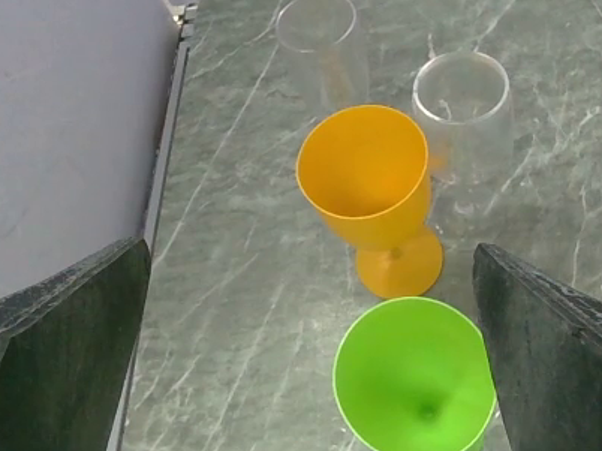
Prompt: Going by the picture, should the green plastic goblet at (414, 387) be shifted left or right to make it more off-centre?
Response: right

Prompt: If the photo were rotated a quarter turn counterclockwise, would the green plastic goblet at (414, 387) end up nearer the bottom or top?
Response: top

